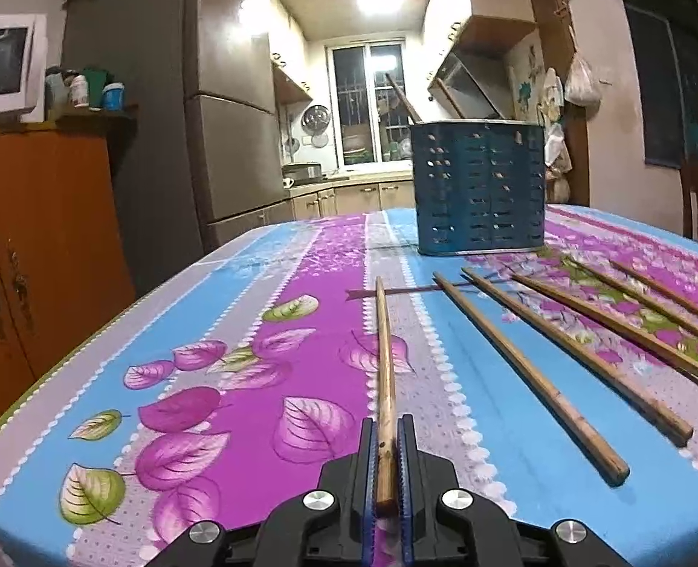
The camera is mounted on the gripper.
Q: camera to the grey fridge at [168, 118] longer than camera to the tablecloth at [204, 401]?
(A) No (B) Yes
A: B
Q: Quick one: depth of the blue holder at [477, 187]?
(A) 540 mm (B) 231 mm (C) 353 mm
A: C
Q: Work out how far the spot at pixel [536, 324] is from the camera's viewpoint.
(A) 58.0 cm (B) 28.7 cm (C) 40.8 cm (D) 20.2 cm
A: D
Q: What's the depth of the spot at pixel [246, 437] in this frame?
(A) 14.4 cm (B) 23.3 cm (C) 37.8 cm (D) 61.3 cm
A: A
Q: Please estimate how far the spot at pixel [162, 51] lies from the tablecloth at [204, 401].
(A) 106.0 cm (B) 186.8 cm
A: A
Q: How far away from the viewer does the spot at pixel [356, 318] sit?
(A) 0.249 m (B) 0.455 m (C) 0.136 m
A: A
